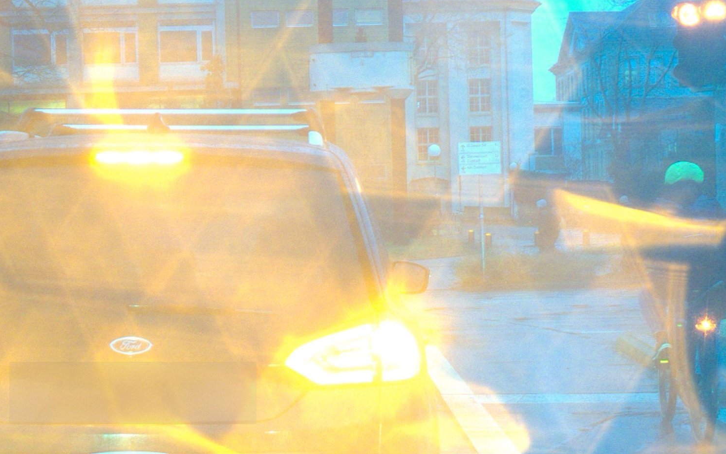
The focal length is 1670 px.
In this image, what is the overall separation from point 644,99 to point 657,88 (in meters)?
0.14

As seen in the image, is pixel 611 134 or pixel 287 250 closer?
pixel 287 250

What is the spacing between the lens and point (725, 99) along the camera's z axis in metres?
12.5

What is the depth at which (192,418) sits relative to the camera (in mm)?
4689

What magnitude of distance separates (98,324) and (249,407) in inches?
19.1

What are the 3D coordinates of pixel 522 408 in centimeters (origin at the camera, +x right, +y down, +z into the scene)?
(119, 135, 1259)

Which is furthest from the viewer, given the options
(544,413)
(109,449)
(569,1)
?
(569,1)

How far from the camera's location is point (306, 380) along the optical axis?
4.77 m

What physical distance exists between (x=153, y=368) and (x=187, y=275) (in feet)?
0.91

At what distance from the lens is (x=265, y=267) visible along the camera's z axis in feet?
15.8

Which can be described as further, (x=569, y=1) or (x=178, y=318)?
(x=569, y=1)

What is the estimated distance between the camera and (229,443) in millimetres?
4741

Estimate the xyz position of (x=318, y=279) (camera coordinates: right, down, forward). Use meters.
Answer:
(-0.13, 0.15, 4.77)

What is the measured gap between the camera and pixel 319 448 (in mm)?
4721

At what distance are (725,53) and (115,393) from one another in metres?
8.60

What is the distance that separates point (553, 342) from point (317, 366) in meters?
8.13

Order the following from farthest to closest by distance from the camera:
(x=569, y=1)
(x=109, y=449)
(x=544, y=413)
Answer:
(x=569, y=1)
(x=544, y=413)
(x=109, y=449)

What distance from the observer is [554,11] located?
15.7 metres

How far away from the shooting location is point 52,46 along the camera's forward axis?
12.7m

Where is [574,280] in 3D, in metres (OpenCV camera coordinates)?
(1.61, 0.40, 12.76)

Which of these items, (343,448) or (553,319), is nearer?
(343,448)

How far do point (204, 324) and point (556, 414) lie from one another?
8135 mm

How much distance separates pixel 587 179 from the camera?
41.9 feet
